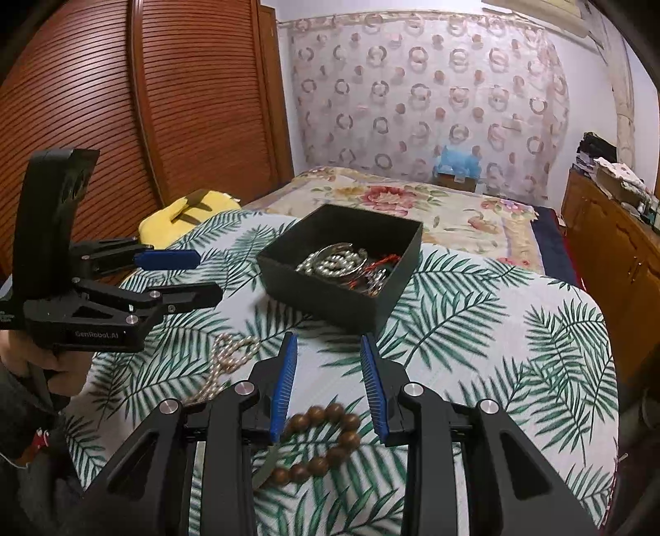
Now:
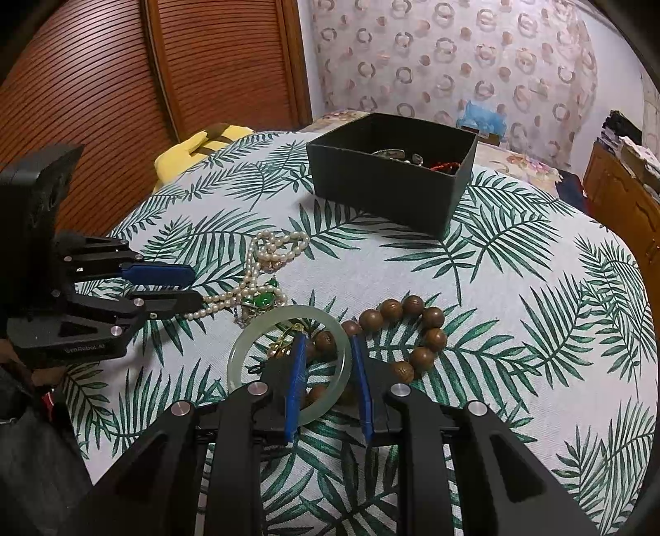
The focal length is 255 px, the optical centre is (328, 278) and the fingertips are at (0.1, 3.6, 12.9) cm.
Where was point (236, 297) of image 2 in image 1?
[202, 395]
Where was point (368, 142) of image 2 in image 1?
[314, 242]
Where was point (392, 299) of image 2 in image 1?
[318, 406]
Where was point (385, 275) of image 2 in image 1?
[318, 380]
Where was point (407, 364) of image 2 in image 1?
[324, 459]
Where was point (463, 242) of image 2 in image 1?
[396, 342]
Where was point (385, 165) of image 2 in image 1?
[318, 284]
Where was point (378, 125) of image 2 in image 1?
[328, 220]
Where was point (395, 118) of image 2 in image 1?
[345, 211]
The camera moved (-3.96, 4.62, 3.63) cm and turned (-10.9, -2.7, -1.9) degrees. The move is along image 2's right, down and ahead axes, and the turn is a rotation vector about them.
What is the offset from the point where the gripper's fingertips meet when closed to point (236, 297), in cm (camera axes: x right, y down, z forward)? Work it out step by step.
Match in image 1: (202, 395)
Lens distortion: too large to triangulate
Depth: about 17.1 cm
Right of the camera: about -6.5 cm
Down from the camera: about 1.4 cm
From the fingertips = (right, down, depth) - fingertips = (-6.5, 1.4, 17.1) - (0.1, 3.6, 12.9) = (-6.6, -2.2, 4.2) cm
Between the fingers? no
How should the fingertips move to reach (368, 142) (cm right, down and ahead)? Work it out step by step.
Match in image 1: (314, 242)
Lens distortion: too large to triangulate
Depth: about 26.4 cm
Right of the camera: about 4.6 cm
Down from the camera: about -15.9 cm
From the fingertips = (right, down, depth) - fingertips = (4.6, -15.9, 26.4) - (0.1, 3.6, 12.9) = (4.5, -19.5, 13.5) cm
Between the fingers? no
